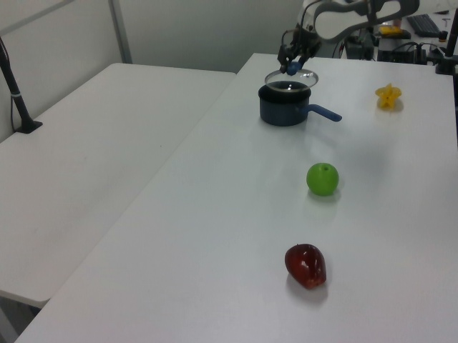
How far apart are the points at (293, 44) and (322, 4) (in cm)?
16.0
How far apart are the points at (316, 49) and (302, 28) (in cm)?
11.5
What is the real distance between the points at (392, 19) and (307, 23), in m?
0.272
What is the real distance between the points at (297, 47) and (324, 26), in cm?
21.8
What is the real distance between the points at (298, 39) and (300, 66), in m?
0.140
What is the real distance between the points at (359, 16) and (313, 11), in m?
0.186
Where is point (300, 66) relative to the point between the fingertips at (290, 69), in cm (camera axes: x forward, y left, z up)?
0.0, -3.4, 0.9
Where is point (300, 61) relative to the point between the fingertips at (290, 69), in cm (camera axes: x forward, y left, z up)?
-0.7, -3.3, 2.3
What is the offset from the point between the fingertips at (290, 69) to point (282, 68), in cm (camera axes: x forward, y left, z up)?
-3.6, 2.9, -0.6
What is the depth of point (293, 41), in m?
1.271
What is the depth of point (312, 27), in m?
1.198
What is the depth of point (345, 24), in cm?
104.0
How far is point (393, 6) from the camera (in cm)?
96.2
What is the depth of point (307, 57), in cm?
134.9
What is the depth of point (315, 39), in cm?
124.5
